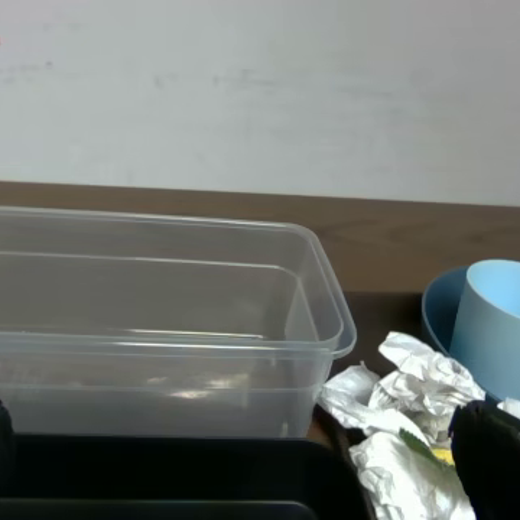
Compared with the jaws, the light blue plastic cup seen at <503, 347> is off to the right.
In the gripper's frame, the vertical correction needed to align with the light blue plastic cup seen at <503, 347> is 10.2 centimetres down.
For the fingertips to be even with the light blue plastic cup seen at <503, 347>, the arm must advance 16.4 centimetres.
